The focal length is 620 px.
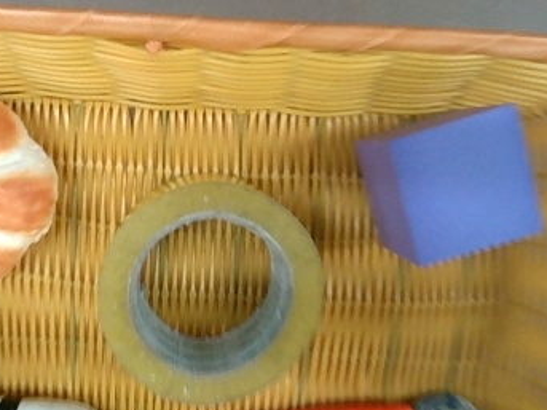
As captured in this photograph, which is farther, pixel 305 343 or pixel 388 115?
pixel 388 115

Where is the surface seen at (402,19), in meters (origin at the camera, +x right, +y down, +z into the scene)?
(0.068, -0.100, 0.349)

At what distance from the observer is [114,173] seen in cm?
33.7

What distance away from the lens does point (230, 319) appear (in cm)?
35.5

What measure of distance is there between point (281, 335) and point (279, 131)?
0.111m

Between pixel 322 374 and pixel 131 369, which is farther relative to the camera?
pixel 322 374

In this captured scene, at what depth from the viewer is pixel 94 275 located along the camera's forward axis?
341mm

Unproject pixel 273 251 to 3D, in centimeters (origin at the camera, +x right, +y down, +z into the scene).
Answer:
(-0.1, 2.4, 31.7)

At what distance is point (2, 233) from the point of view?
286 mm

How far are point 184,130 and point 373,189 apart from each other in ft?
0.349

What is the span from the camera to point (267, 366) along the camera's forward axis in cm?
31.2

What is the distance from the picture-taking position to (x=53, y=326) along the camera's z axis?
339mm

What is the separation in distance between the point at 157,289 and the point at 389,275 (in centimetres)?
13.2

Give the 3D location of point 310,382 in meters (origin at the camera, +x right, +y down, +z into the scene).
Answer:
(0.021, 0.104, 0.366)

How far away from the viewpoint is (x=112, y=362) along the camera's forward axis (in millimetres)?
348

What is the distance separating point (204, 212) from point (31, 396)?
6.34 inches

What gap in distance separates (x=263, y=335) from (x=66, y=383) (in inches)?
4.88

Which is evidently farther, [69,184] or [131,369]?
[69,184]

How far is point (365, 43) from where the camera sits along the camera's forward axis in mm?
283

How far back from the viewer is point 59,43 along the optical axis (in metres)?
0.274

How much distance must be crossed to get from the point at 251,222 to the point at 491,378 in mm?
182

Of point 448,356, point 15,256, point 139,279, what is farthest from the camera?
point 448,356

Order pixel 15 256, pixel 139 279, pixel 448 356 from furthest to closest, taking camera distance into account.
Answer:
pixel 448 356 → pixel 139 279 → pixel 15 256
